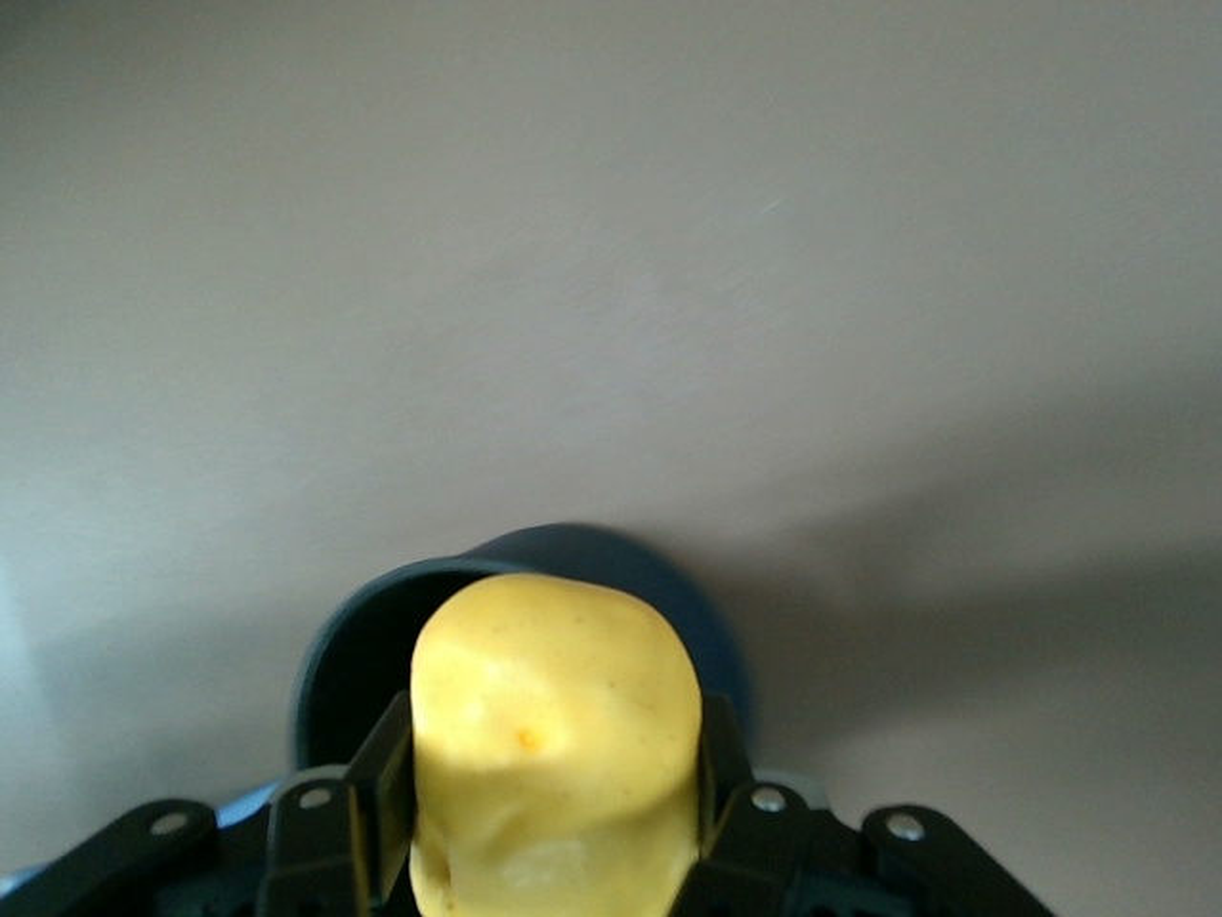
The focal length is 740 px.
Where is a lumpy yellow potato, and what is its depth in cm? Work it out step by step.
Location: (554, 686)
Opposite edges: (415, 745), (697, 745)
Size in pixels = 697 - 415 = 282 px
Real size ≈ 5.0 cm
Depth = focal length × real size / size in pixels = 740 × 5.0 / 282 = 13.1 cm
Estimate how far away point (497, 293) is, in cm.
32.3
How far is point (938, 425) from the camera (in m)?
0.27
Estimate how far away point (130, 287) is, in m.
0.40
